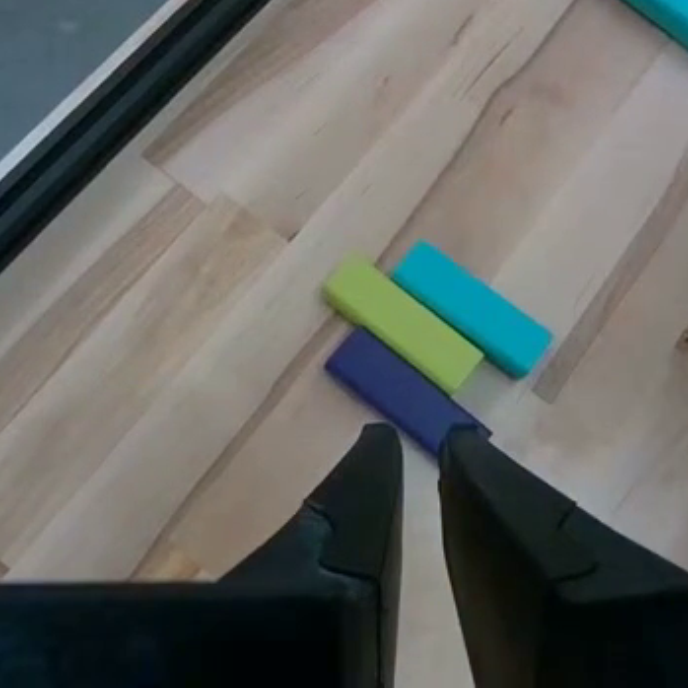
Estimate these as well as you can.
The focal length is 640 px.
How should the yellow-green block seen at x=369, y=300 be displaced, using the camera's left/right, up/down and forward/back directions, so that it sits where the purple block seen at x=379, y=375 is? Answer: right by 0 centimeters / down by 3 centimeters / back by 1 centimeter
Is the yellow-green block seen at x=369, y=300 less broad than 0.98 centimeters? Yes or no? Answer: no
